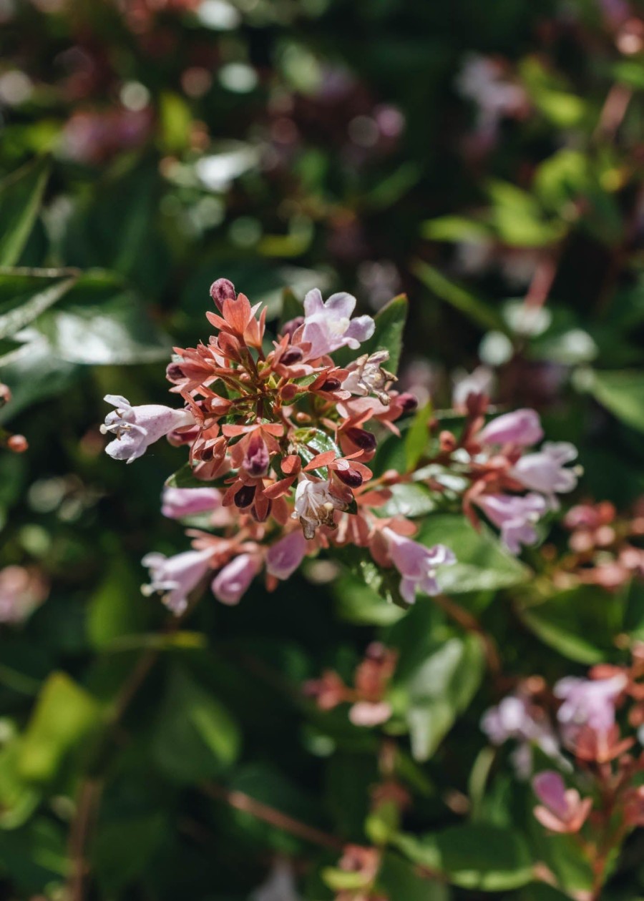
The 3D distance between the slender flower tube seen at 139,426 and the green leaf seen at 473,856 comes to 12 cm.
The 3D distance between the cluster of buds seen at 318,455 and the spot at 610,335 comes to 15 cm.
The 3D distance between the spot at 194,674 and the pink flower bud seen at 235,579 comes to 9 cm.
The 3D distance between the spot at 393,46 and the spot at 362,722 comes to 21 cm.
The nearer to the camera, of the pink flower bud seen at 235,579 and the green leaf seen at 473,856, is the pink flower bud.
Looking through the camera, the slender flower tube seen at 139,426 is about 21 cm away.
